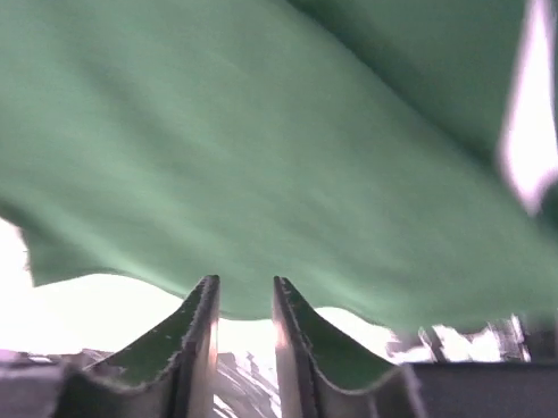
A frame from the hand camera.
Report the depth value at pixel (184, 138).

Looks like 19.0 centimeters.

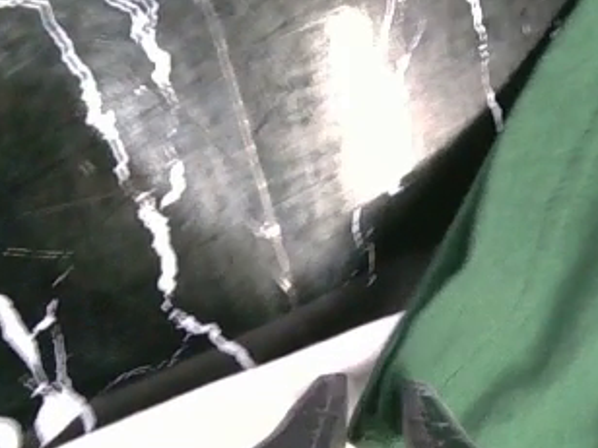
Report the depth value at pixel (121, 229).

Looks like 13.6 centimeters.

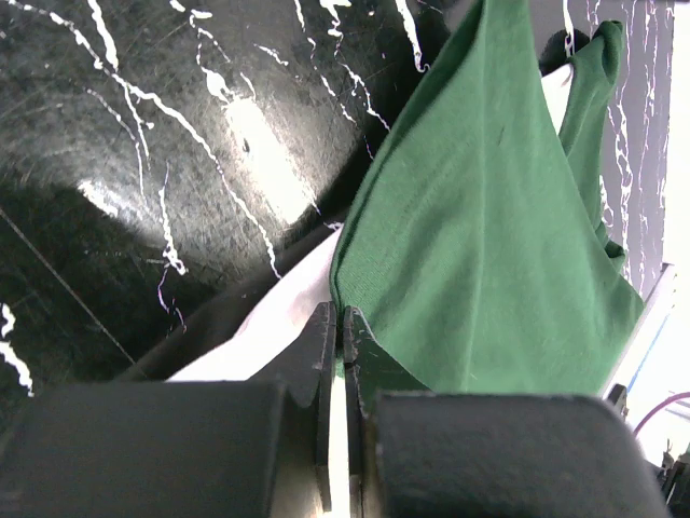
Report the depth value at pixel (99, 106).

Looks like 11.2 centimeters.

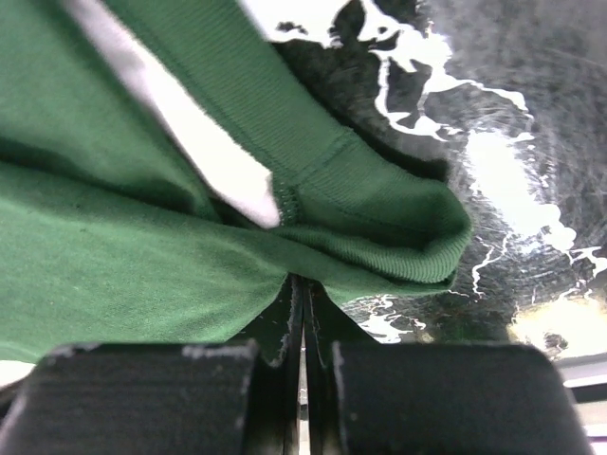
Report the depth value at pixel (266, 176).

Looks like 10.3 centimeters.

